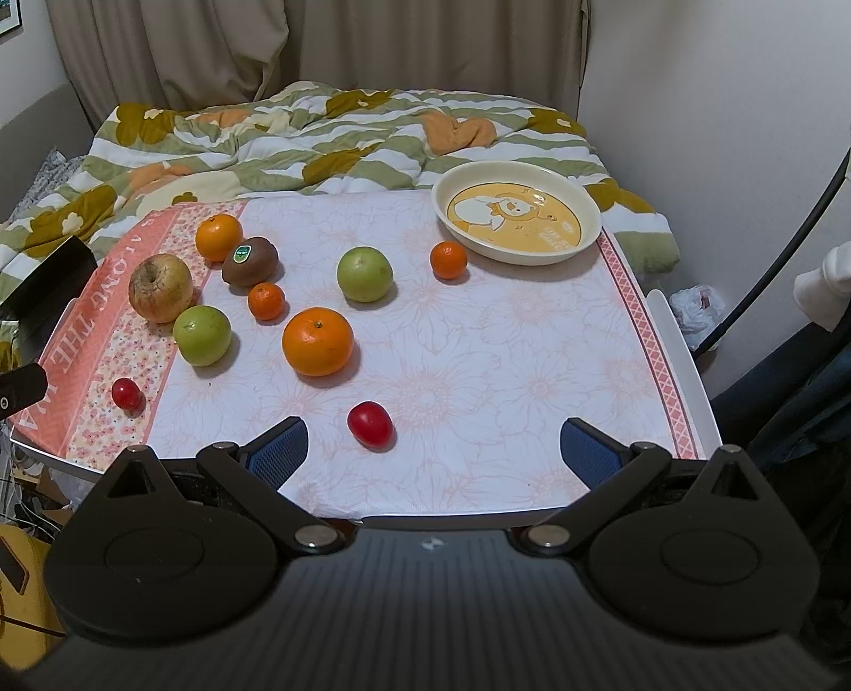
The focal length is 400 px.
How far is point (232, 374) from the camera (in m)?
0.321
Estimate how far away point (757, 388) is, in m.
0.350
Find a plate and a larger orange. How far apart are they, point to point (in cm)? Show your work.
Plate: at (515, 212), depth ≈ 46.8 cm
Larger orange: at (317, 342), depth ≈ 29.8 cm
Offset across the image ≈ 24.6 cm
Depth offset = 46.8 - 29.8 = 17.0 cm
Distance = sqrt(offset across the image^2 + depth offset^2) = sqrt(24.6^2 + 17.0^2) = 29.9 cm
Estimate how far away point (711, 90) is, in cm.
59.8
